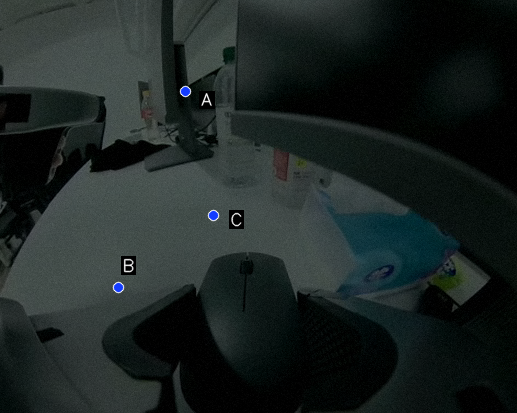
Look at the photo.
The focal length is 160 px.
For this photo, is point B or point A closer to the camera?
point B
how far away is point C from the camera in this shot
217 millimeters
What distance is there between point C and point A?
200 millimeters
